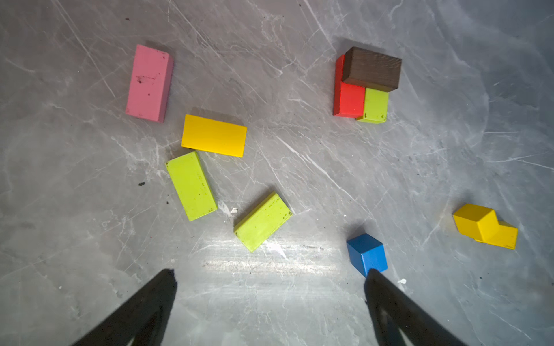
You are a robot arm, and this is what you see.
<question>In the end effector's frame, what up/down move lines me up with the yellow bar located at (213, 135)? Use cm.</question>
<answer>2.9 centimeters up</answer>
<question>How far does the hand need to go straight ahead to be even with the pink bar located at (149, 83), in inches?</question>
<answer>5.3 inches</answer>
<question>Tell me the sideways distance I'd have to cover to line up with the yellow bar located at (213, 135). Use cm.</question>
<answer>5.3 centimeters left</answer>
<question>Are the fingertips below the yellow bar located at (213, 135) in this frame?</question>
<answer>yes</answer>
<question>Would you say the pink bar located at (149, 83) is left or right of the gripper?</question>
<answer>left</answer>
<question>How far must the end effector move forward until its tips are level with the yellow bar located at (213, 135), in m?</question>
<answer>0.127 meters</answer>
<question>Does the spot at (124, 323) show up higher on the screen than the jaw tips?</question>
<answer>no</answer>
